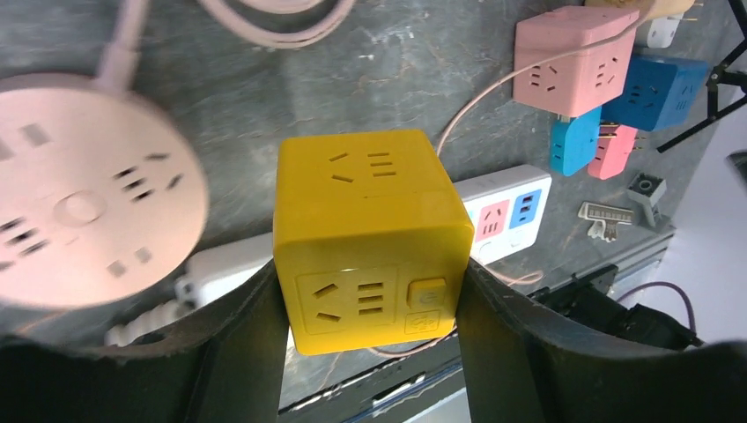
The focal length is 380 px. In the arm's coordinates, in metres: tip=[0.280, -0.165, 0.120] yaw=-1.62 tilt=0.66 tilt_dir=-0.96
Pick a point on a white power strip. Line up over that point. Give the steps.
White power strip: at (221, 266)
Going straight down, the gripper lands at: (374, 260)
Gap right in the picture ≈ -0.047 m
Gap up in the picture ≈ -0.040 m
Picture right, in the arm's axes = (cos(yaw), sin(yaw)) = (cos(-1.62), sin(-1.62)) = (-0.049, -0.999)
Picture up, in the arm's axes = (-sin(yaw), cos(yaw)) = (0.999, -0.049)
Move = gap right · picture right + gap up · picture up = -0.047 · (-0.049, -0.999) + (-0.040) · (0.999, -0.049) = (-0.038, 0.049) m
Target = tip + move = (0.280, -0.165) + (-0.038, 0.049) = (0.242, -0.116) m
Length of the move = √((-0.038)² + 0.049²) = 0.062 m
Lined up before moving (within 0.02 m)? 0.062 ≥ 0.02, so no
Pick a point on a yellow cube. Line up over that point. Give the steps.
Yellow cube: at (374, 231)
Going straight down, the gripper lands at: (374, 260)
Gap right in the picture ≈ -0.017 m
Gap up in the picture ≈ 0.033 m
Picture right, in the arm's axes = (cos(yaw), sin(yaw)) = (cos(-1.62), sin(-1.62)) = (-0.049, -0.999)
Picture up, in the arm's axes = (-sin(yaw), cos(yaw)) = (0.999, -0.049)
Move = gap right · picture right + gap up · picture up = -0.017 · (-0.049, -0.999) + 0.033 · (0.999, -0.049) = (0.034, 0.015) m
Target = tip + move = (0.280, -0.165) + (0.034, 0.015) = (0.314, -0.150) m
Length of the move = √(0.034² + 0.015²) = 0.037 m
Lined up before moving (within 0.02 m)? 0.037 ≥ 0.02, so no
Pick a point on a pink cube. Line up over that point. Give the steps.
Pink cube: at (569, 85)
Going straight down, the gripper lands at: (374, 260)
Gap right in the picture ≈ 0.190 m
Gap up in the picture ≈ 0.040 m
Picture right, in the arm's axes = (cos(yaw), sin(yaw)) = (cos(-1.62), sin(-1.62)) = (-0.049, -0.999)
Picture up, in the arm's axes = (-sin(yaw), cos(yaw)) = (0.999, -0.049)
Move = gap right · picture right + gap up · picture up = 0.190 · (-0.049, -0.999) + 0.040 · (0.999, -0.049) = (0.031, -0.192) m
Target = tip + move = (0.280, -0.165) + (0.031, -0.192) = (0.311, -0.357) m
Length of the move = √(0.031² + (-0.192)²) = 0.194 m
Lined up before moving (within 0.02 m)? 0.194 ≥ 0.02, so no
